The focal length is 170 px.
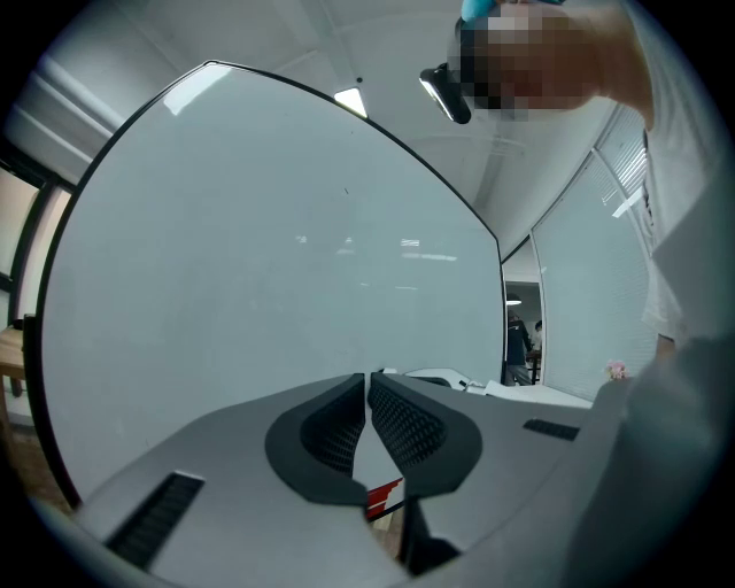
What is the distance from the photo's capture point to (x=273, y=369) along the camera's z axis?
6.88 inches

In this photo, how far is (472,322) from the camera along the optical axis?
44.9 cm

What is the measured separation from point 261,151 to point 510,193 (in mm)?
2906

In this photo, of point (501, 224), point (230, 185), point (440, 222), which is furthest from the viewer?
point (501, 224)

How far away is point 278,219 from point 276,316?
122mm

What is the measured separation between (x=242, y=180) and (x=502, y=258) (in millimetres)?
2995

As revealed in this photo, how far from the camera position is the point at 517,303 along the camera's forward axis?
2.338 m

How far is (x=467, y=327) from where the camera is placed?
428mm

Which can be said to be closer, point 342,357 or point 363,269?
point 342,357

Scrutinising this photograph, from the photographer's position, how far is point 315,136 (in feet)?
0.783

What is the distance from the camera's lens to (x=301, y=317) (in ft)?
0.661

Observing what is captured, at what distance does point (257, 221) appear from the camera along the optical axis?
0.183 meters

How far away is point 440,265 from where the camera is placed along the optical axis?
1.263 feet

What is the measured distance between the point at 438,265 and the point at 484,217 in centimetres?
345.7

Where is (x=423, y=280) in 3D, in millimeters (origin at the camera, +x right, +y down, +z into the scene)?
(111, -24, 339)

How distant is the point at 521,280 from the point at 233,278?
3032 mm

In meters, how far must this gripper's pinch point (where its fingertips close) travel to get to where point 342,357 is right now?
0.127

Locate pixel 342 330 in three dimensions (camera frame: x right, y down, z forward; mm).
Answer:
(-34, 51, 231)

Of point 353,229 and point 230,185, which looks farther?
point 353,229

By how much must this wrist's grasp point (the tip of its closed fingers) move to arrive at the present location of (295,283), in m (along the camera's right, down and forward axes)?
(-0.096, -0.065, 0.093)

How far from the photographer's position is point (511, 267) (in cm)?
211.5

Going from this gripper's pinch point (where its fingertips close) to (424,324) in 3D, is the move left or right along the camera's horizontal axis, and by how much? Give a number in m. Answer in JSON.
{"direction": "right", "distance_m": 0.102}

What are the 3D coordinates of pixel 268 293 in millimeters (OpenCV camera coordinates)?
(-115, 1, 183)

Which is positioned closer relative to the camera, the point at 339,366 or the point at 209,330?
the point at 209,330

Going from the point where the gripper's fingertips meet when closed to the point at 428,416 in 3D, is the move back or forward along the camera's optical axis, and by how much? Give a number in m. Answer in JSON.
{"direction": "back", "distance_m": 0.050}

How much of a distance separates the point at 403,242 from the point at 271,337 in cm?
27.1

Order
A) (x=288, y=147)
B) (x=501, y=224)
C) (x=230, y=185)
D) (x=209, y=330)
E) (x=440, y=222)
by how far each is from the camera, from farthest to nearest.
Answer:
(x=501, y=224) > (x=440, y=222) > (x=288, y=147) > (x=230, y=185) > (x=209, y=330)
